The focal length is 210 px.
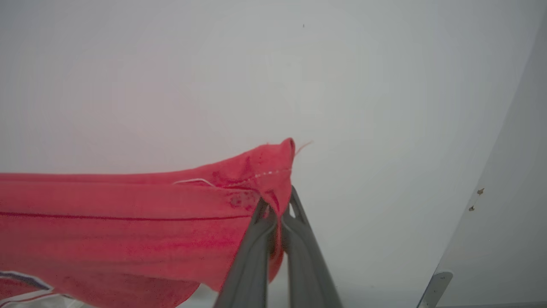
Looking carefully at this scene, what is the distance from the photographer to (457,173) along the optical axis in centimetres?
29.4

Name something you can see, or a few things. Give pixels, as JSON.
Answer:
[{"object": "shirt", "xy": [128, 223]}, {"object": "loose thread", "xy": [304, 146]}]

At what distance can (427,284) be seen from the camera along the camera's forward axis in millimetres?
375

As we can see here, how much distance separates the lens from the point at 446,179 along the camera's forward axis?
29.3cm
